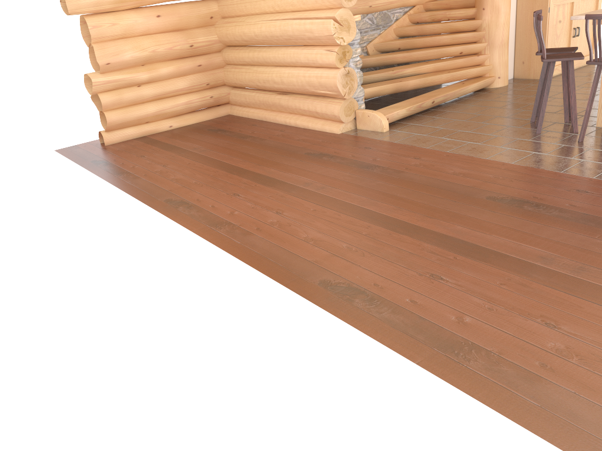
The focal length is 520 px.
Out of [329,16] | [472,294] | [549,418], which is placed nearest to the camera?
[549,418]

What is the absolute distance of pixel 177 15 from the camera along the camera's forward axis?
862 cm

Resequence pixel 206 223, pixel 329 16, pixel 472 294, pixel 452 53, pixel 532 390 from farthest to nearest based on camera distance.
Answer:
1. pixel 452 53
2. pixel 329 16
3. pixel 206 223
4. pixel 472 294
5. pixel 532 390

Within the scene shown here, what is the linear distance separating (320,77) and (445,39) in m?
2.86

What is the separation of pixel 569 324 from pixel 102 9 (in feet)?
25.6

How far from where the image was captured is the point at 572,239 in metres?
3.76

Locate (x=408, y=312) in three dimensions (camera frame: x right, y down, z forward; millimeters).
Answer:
(656, 530, 3187)

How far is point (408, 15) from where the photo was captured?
30.4ft

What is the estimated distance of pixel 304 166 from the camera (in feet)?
20.2

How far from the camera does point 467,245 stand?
3.88m

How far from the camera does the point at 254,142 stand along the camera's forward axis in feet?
24.6

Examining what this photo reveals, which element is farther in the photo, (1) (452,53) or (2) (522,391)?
(1) (452,53)

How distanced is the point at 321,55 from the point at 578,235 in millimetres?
4471

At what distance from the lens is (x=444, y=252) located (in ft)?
12.5

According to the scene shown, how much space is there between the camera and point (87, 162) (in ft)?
24.9

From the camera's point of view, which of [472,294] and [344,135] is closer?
[472,294]

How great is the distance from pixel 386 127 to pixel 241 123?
9.04 ft

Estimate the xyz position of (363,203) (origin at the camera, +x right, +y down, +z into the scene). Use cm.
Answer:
(58, -21, 488)

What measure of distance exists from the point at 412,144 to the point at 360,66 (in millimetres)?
1576

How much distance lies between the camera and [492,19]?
8.56 meters

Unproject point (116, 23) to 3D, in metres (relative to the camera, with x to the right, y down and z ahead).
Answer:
(-2.86, -3.14, 8.09)

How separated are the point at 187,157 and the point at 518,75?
6159 mm

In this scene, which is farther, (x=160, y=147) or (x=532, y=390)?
(x=160, y=147)
